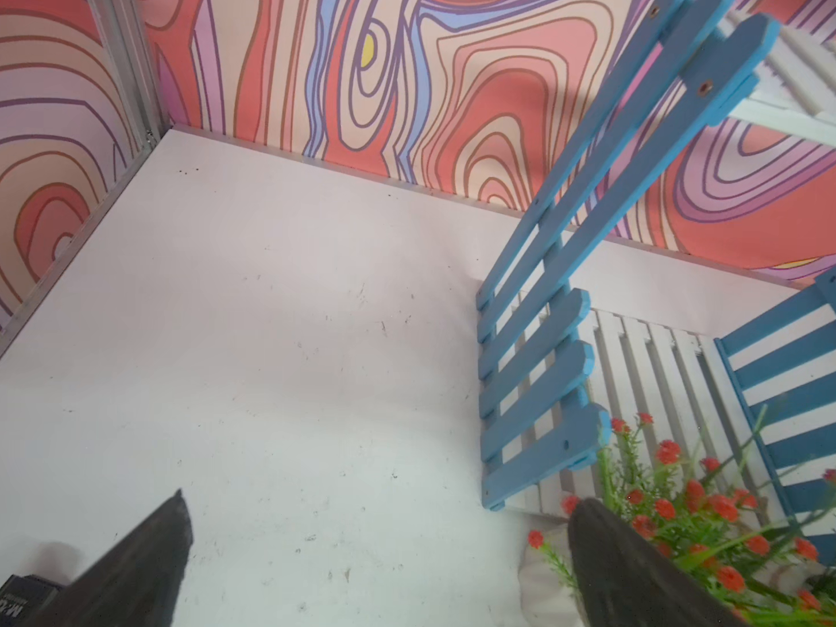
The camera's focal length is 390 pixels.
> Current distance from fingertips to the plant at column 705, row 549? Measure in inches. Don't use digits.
Eight inches.
